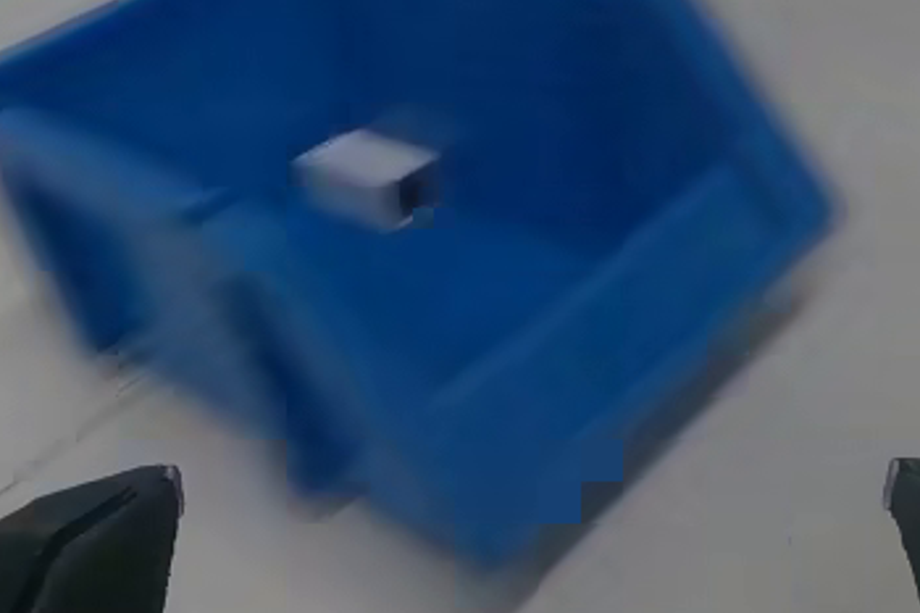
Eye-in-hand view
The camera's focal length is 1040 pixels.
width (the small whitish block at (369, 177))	2.8 centimetres.
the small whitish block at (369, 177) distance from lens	30.1 centimetres.
